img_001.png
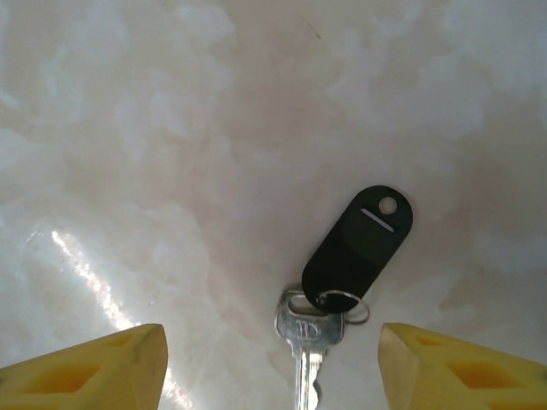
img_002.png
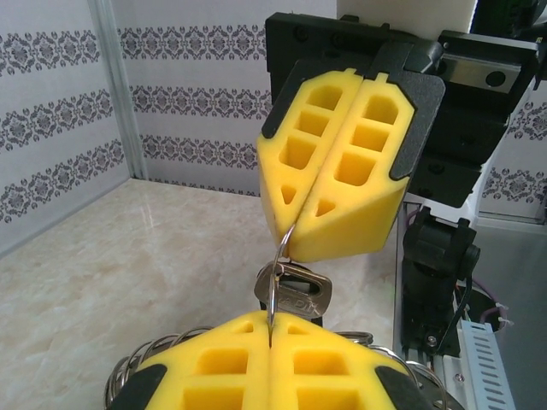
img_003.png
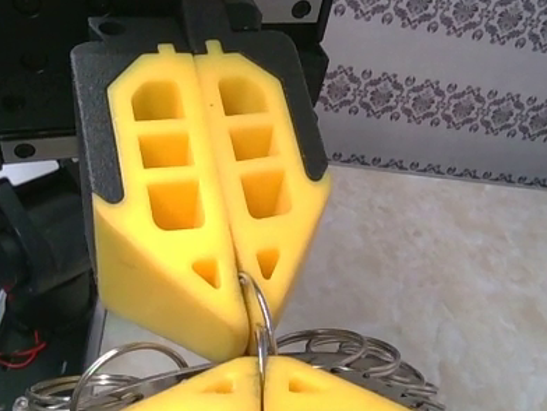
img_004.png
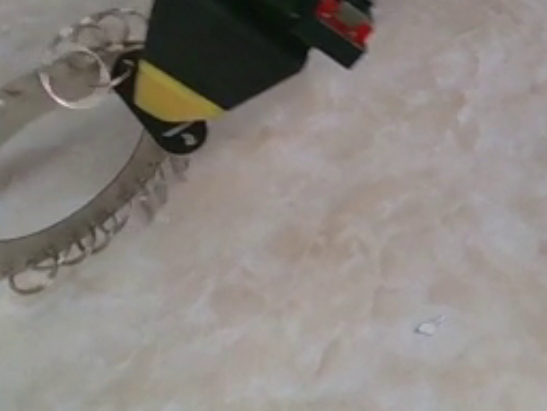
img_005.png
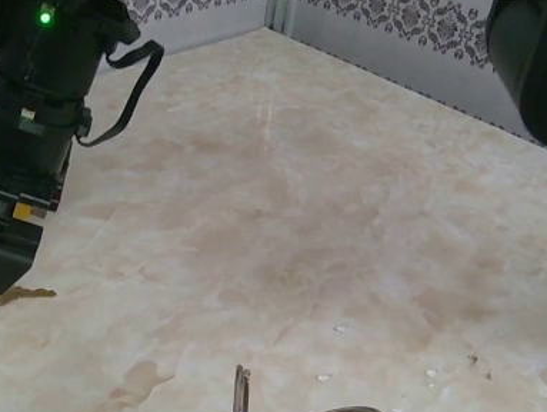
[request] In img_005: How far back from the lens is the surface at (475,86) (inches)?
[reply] 32.9
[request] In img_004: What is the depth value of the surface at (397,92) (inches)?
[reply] 19.6
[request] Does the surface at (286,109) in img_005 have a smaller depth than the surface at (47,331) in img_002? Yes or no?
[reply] no
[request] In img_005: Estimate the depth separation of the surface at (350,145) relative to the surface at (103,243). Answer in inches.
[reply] 7.7
